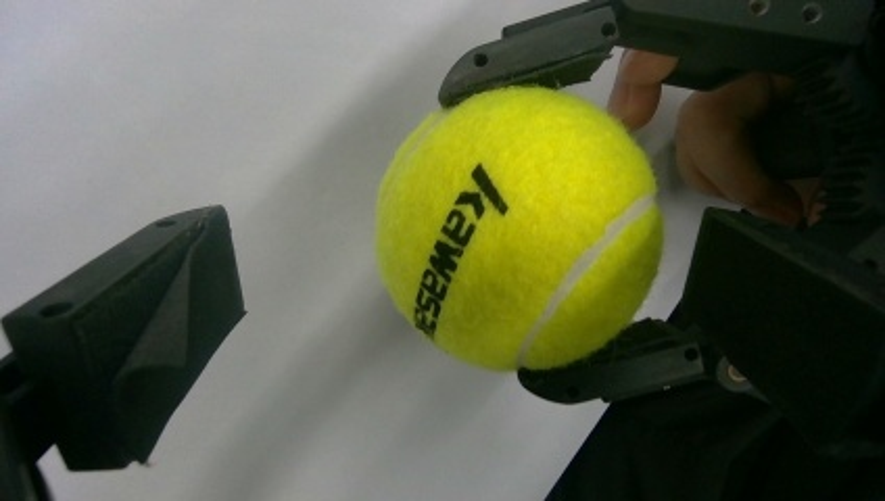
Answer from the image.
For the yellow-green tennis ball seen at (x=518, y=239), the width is 6.1 centimetres.
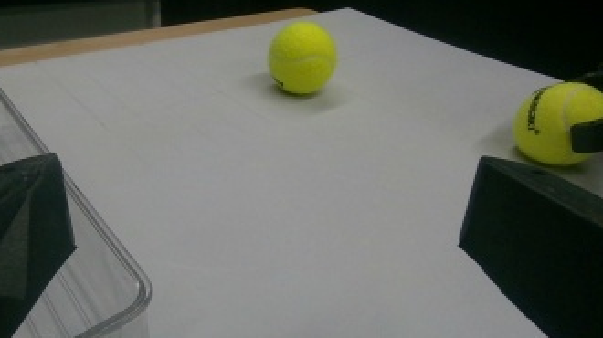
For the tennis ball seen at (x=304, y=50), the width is 6.2 centimetres.
